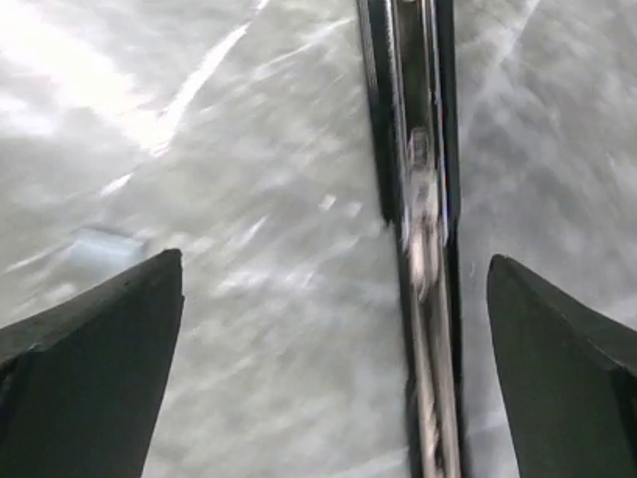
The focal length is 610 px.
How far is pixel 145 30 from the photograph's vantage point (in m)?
0.229

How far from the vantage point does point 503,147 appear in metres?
0.236

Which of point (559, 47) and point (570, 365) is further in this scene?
point (559, 47)

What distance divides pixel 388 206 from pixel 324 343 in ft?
0.223

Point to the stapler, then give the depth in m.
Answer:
(418,182), 0.217 m

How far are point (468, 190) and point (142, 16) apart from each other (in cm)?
14.2

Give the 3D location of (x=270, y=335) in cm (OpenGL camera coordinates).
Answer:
(-2.1, -4.1, -27.1)

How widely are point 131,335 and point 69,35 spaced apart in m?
0.157

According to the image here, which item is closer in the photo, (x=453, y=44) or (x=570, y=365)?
(x=570, y=365)

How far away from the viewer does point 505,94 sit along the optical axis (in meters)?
0.229

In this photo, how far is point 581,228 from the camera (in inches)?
9.69

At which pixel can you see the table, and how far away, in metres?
(78, 58), 0.234 metres

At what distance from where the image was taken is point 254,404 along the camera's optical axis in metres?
0.284

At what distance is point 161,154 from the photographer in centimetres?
24.5

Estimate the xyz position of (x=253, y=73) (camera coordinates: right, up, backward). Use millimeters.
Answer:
(-25, 63, -232)

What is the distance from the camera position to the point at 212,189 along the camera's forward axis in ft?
0.818

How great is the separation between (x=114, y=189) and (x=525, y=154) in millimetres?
165

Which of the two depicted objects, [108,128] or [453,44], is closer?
[453,44]

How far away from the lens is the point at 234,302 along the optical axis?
0.267 metres
